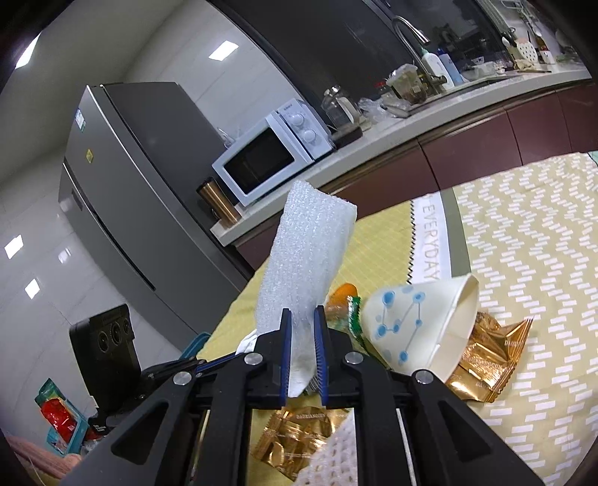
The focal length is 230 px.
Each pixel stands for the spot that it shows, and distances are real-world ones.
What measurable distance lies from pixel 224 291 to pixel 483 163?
3.268 feet

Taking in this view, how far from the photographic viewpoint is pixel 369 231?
0.355 m

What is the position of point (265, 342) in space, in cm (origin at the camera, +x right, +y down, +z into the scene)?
(-1.6, 3.7, 9.7)

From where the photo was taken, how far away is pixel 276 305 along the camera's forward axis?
139 mm

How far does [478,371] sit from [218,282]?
84.6 cm

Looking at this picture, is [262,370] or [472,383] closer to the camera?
[262,370]

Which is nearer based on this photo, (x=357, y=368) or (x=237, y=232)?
(x=357, y=368)

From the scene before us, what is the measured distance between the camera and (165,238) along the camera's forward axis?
76.2 cm

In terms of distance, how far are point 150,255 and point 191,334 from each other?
1.749ft

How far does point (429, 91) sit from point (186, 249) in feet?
4.114

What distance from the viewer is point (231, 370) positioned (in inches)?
2.90

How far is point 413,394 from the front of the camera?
0.061 meters

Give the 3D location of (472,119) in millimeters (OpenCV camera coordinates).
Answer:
(475, -384, 409)

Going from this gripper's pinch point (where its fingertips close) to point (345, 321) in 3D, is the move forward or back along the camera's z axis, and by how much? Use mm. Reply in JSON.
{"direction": "forward", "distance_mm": 87}

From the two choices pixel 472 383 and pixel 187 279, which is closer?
pixel 472 383

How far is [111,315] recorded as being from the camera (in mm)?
144

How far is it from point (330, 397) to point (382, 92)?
1.229 meters

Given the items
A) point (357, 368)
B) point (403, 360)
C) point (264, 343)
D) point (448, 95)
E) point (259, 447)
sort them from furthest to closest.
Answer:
point (448, 95)
point (259, 447)
point (403, 360)
point (264, 343)
point (357, 368)

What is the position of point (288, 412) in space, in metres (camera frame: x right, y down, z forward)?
(-0.011, 0.143, 0.179)

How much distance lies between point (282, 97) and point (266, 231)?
0.742 meters

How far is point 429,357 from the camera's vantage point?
0.361ft

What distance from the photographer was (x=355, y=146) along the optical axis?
64.0cm

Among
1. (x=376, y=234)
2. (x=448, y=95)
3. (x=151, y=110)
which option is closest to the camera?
(x=376, y=234)

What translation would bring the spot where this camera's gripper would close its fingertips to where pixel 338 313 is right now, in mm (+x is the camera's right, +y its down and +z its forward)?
(38, 19, 99)

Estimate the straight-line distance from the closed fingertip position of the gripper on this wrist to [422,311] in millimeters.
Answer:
77

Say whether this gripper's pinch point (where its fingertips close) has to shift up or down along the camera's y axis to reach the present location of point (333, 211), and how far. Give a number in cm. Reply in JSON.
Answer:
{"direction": "up", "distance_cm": 6.5}

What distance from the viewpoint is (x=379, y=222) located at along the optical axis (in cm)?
35.3
